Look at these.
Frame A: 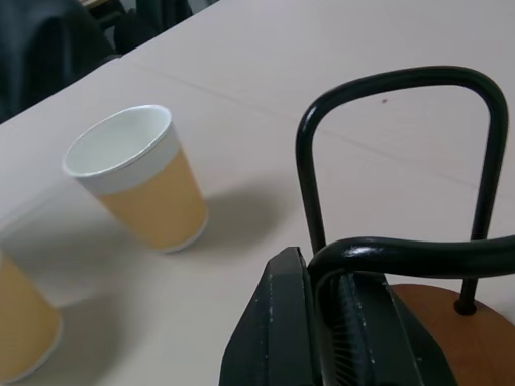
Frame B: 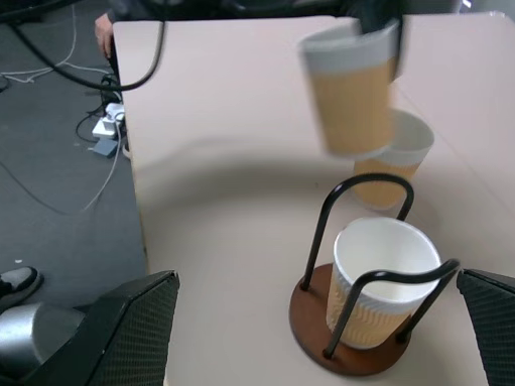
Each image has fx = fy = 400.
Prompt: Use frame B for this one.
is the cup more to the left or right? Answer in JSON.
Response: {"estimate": "right"}

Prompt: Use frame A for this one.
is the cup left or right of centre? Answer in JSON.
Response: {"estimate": "left"}

